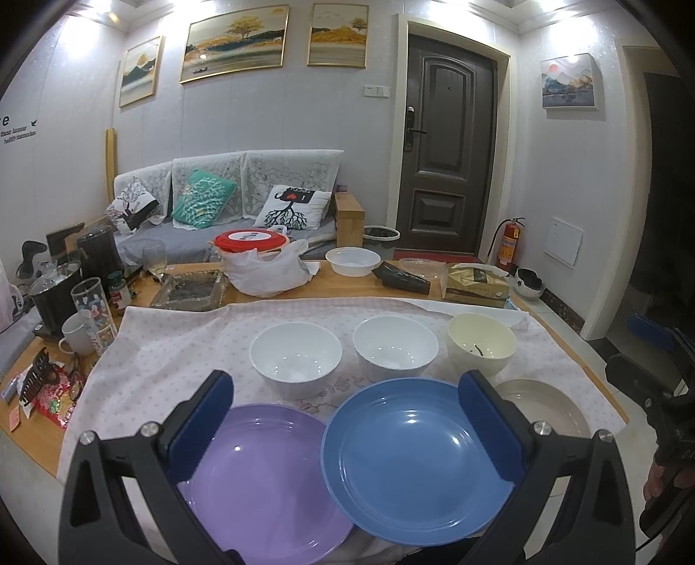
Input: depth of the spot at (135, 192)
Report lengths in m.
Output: 1.384 m.
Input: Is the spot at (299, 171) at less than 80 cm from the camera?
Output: Nope
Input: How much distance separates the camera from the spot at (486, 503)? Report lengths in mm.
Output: The camera is 166 mm from the spot at (486, 503).
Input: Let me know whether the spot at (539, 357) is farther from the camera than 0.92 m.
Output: Nope
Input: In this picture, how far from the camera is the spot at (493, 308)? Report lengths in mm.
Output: It's 529 mm away.
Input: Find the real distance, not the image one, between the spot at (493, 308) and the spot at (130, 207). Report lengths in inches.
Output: Around 84.7 in.
